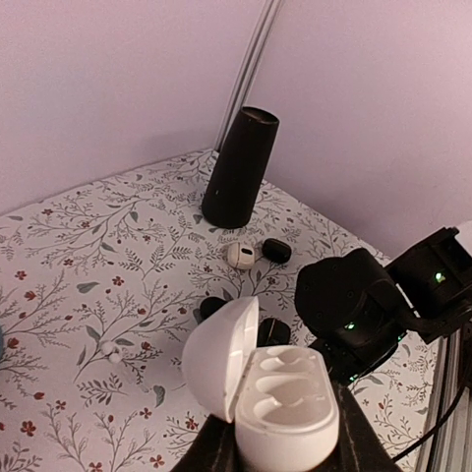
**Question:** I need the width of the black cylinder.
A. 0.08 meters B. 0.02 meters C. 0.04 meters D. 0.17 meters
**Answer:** A

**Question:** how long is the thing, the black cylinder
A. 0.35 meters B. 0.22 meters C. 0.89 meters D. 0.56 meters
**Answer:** B

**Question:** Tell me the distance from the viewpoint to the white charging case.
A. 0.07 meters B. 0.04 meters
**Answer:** A

